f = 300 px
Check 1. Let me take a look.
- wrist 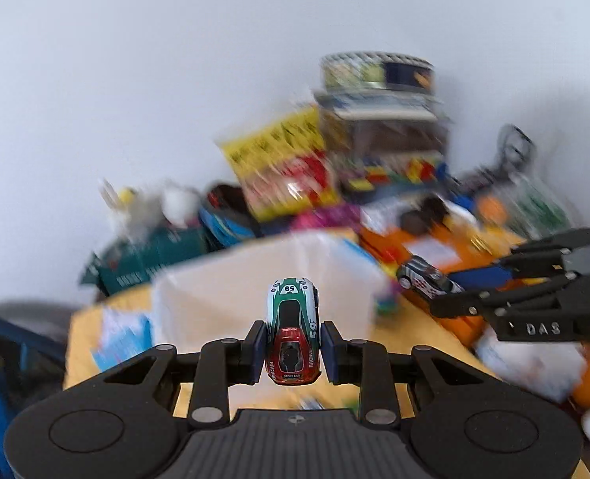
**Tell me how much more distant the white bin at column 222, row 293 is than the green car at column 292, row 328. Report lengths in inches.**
11.9 in

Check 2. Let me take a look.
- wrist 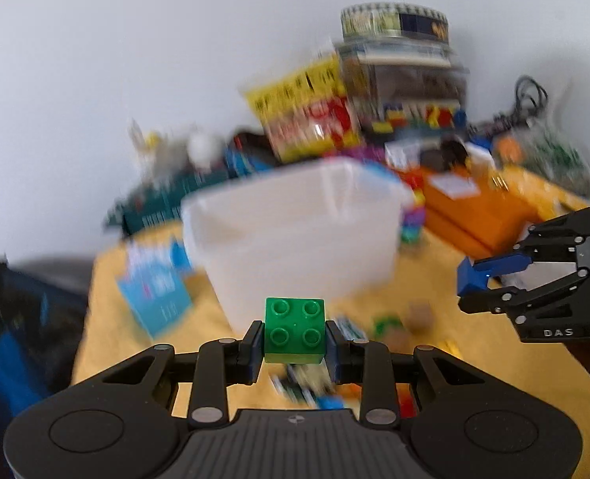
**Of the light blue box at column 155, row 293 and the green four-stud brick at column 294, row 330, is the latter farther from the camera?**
No

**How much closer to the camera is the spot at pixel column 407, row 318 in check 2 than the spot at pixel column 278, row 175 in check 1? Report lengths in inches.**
12.3 in

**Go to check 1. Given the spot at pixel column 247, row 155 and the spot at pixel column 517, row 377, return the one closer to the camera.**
The spot at pixel column 517, row 377

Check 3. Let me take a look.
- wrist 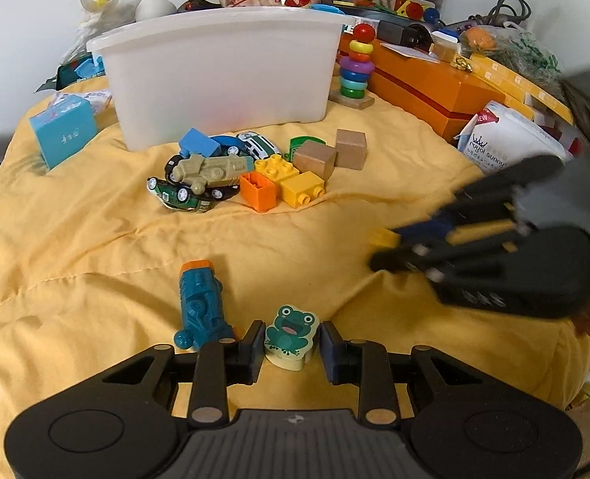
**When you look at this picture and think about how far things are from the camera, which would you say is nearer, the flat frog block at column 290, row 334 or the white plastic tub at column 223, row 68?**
The flat frog block

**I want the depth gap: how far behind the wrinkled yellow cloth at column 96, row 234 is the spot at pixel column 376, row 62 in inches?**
9.2 in

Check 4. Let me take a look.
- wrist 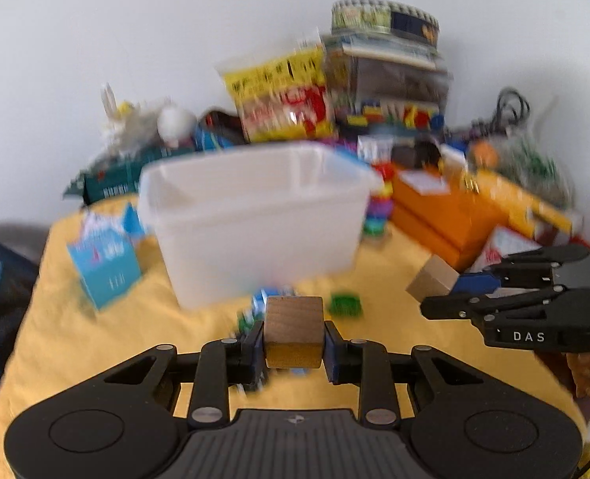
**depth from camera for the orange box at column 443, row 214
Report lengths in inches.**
16.6 in

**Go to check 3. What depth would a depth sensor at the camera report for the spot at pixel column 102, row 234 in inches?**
7.7 in

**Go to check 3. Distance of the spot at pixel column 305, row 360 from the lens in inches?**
5.6 in

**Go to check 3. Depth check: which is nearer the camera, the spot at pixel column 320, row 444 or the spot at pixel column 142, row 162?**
The spot at pixel column 320, row 444

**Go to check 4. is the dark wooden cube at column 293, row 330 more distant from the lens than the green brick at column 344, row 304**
No

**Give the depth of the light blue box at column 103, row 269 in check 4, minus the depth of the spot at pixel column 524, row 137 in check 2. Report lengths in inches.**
-3.3 in

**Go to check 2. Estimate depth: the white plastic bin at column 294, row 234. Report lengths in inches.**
11.6 in

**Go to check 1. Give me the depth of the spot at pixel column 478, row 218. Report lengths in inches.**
18.4 in

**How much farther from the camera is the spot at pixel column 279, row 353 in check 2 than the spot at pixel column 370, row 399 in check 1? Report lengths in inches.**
2.7 in

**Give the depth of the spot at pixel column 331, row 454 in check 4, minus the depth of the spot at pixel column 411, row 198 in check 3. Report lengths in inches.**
-8.2 in

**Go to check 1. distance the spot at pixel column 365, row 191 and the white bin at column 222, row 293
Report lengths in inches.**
14.9 in

